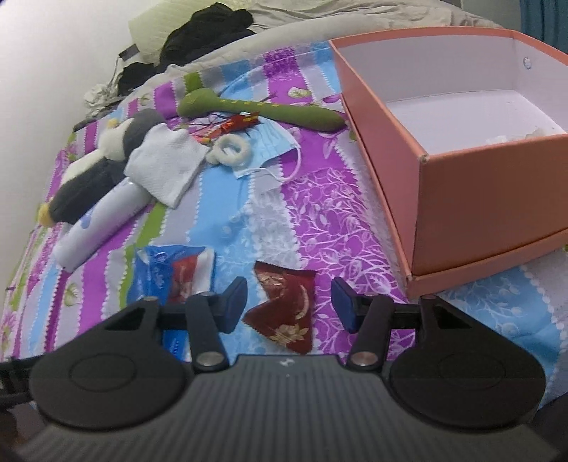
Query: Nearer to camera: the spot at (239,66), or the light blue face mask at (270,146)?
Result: the light blue face mask at (270,146)
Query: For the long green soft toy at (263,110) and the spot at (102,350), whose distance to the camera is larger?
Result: the long green soft toy at (263,110)
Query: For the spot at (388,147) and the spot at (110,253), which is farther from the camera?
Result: the spot at (110,253)
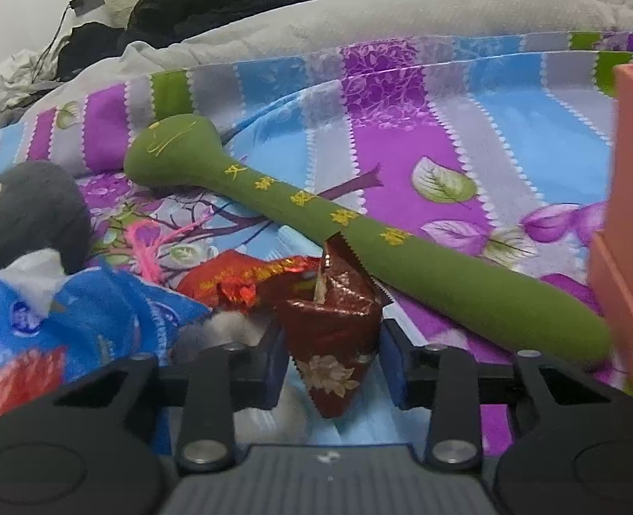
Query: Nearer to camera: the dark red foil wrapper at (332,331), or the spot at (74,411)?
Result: the spot at (74,411)
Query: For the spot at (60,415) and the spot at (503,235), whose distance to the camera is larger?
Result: the spot at (503,235)
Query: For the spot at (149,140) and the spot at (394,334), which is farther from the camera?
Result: the spot at (149,140)
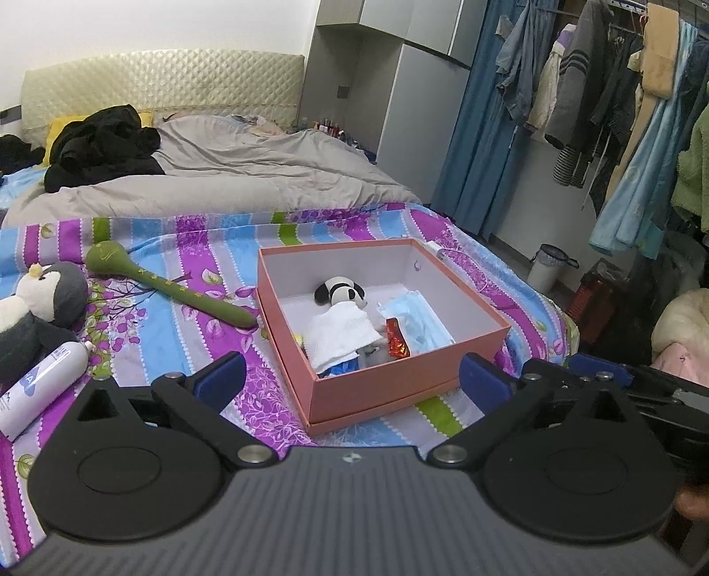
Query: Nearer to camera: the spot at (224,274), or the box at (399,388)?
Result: the box at (399,388)
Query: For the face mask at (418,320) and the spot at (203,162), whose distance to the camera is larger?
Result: the spot at (203,162)
